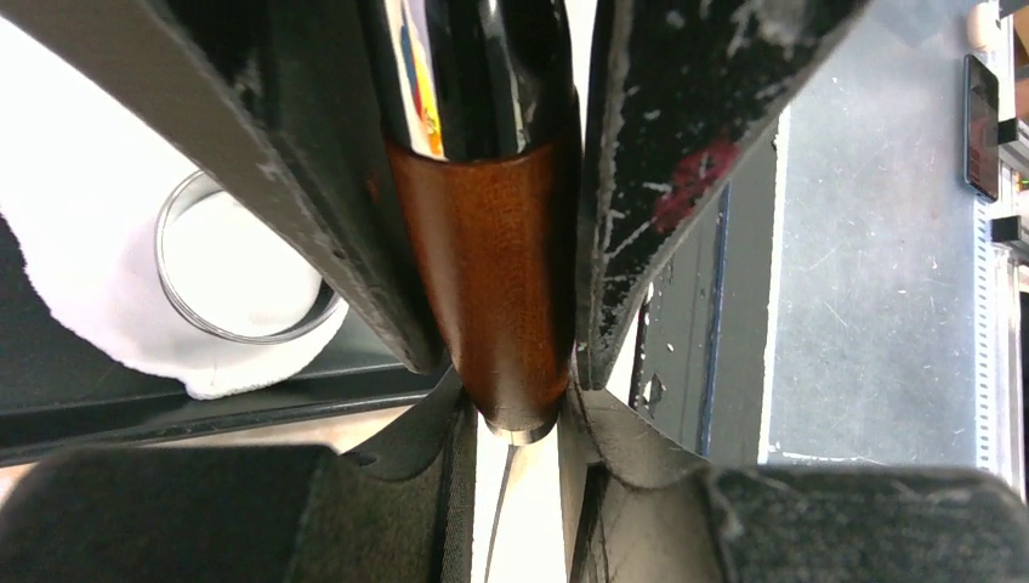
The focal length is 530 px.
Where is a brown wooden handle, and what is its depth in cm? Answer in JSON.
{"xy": [487, 209], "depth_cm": 5.7}
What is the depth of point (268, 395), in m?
0.219
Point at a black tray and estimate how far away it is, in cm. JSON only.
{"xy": [77, 401], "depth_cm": 19.4}
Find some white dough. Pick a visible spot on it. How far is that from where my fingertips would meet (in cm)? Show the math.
Where the fingertips would meet: pixel (523, 360), depth ≈ 14.9 cm
White dough: pixel (244, 279), depth ≈ 22.3 cm
Ahead = object depth - fingertip depth = 22.3 - 14.9 = 7.4 cm
Right of the fingertips ≈ -11.9 cm
Down from the fingertips ≈ -2.4 cm
Total distance = √(ahead² + right² + down²) = √(7.4² + (-11.9)² + (-2.4)²) = 14.2 cm
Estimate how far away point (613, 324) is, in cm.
7.1
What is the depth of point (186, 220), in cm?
21.3
